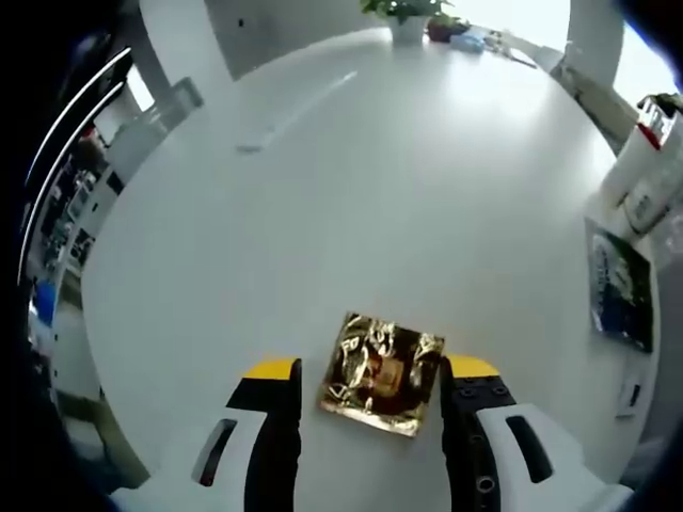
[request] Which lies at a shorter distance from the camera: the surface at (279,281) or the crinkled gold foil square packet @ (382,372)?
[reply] the crinkled gold foil square packet @ (382,372)
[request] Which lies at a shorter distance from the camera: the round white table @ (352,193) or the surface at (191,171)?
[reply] the round white table @ (352,193)
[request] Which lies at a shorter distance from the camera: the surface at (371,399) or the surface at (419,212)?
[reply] the surface at (371,399)
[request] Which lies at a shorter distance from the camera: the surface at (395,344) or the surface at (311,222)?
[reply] the surface at (395,344)
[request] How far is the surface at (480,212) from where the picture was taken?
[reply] ~0.162 metres
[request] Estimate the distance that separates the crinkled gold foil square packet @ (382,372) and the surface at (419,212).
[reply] ~0.116 metres
